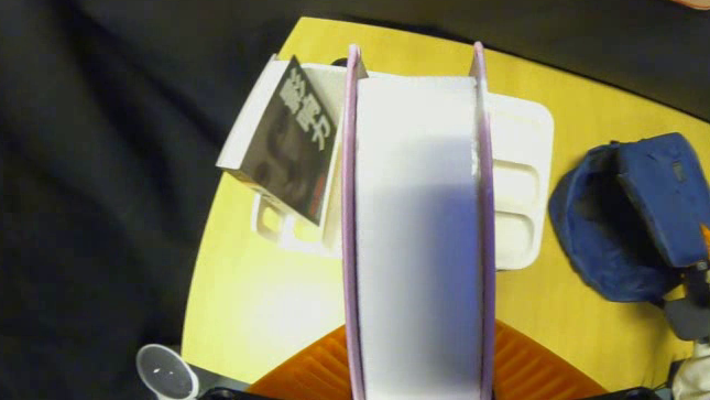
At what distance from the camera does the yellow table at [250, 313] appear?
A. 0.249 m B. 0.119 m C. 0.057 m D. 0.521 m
D.

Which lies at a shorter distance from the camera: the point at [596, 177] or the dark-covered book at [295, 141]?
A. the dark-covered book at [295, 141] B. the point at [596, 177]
A.

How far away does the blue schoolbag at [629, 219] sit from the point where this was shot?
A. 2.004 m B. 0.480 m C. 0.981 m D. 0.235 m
B.

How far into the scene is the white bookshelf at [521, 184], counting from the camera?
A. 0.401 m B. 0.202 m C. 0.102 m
A.

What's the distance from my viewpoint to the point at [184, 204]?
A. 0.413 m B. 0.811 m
B.

